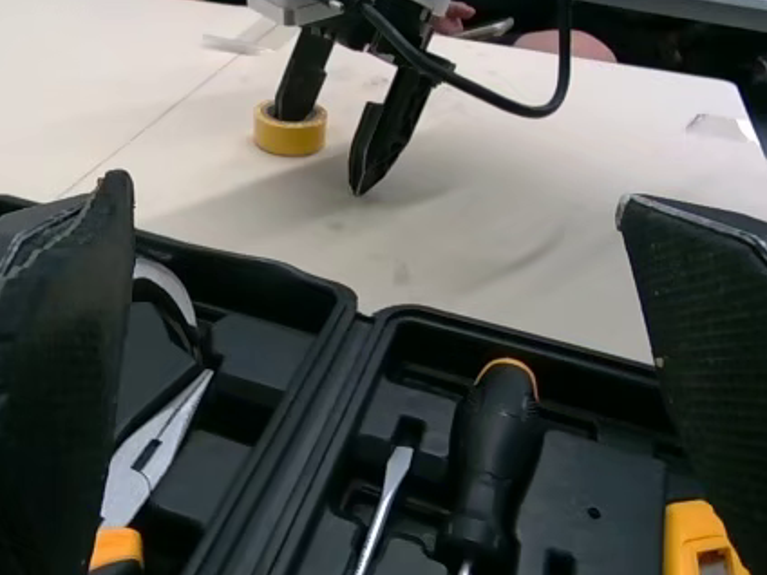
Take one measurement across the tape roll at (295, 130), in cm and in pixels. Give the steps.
Actual span ≈ 4.8 cm
Opposite edges: (254, 126), (324, 134)
Apparent span = √((324 - 254)² + (134 - 126)²) = 70 px
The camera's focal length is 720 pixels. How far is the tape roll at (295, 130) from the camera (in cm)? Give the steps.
Distance from the camera = focal length · actual span / apparent span = 720 · 4.8 / 70 = 49.4 cm
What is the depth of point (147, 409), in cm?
24.0
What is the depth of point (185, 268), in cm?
30.6
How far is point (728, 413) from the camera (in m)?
0.07
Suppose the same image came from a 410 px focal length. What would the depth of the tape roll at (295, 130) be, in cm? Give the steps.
Distance from the camera = focal length · actual span / apparent span = 410 · 4.8 / 70 = 28.1 cm
